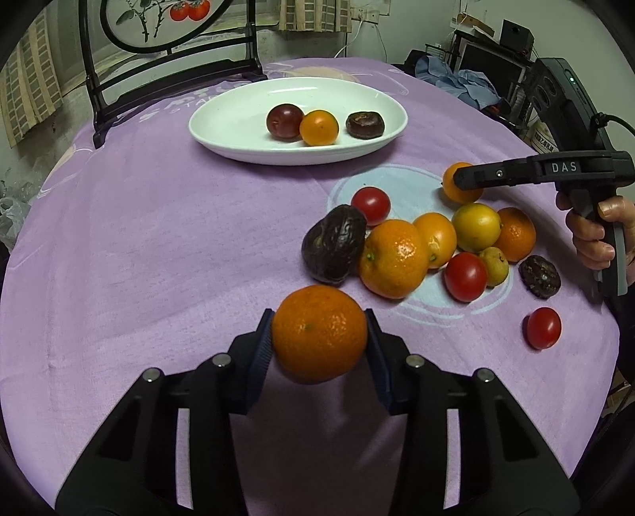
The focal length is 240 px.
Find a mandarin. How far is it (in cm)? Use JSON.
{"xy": [319, 333], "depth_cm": 9.3}
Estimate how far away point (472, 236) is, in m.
0.15
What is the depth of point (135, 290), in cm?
12.8
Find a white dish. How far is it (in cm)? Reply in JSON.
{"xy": [230, 119], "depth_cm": 26.8}
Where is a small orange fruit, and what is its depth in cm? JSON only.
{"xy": [318, 128], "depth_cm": 20.1}
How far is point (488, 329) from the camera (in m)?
0.13
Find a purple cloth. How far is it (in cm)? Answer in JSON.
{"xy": [139, 245], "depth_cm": 14.9}
